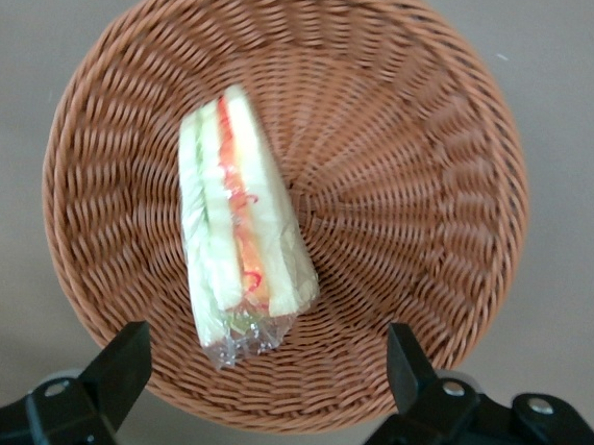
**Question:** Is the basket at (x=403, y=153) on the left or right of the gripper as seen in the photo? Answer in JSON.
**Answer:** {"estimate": "right"}

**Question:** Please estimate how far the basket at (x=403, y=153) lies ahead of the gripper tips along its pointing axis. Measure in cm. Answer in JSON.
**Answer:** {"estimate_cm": 12.1}

